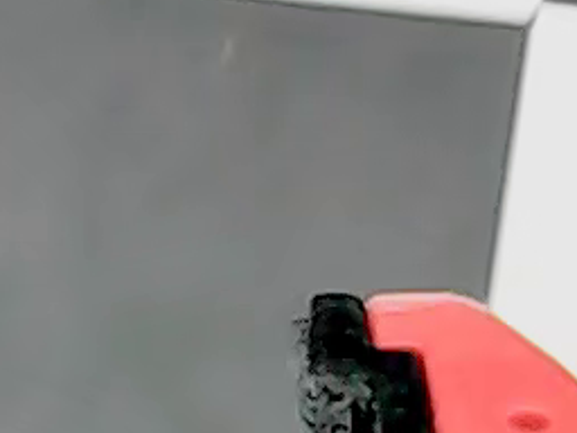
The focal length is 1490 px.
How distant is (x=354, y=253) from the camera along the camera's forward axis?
0.126 metres

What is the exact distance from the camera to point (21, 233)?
0.427 feet

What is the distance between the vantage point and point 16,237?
0.428 feet

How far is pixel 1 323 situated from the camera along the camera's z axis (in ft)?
0.438

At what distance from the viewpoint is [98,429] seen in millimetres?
136

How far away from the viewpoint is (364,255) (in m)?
0.126

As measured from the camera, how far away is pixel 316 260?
0.416 feet

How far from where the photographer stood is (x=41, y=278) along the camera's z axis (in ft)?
0.431

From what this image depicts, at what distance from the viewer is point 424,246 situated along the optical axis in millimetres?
125
